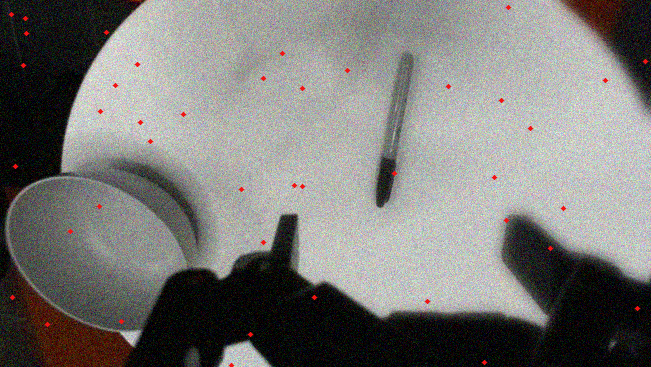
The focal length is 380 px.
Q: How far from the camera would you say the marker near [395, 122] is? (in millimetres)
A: 326 mm
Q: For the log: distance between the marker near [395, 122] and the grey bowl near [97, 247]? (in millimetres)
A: 340 mm
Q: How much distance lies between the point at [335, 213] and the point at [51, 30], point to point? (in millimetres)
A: 1142 mm
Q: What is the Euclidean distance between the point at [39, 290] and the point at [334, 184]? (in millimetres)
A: 305 mm
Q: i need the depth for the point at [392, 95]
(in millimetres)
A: 318 mm
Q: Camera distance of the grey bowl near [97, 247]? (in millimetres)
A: 412 mm
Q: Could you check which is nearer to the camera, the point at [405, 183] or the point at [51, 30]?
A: The point at [405, 183]
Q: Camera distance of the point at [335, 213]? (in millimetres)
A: 377 mm
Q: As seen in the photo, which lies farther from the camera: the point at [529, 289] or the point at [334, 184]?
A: The point at [334, 184]
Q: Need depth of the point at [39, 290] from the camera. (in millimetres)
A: 373 mm
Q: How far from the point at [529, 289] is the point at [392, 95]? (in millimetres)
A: 212 mm
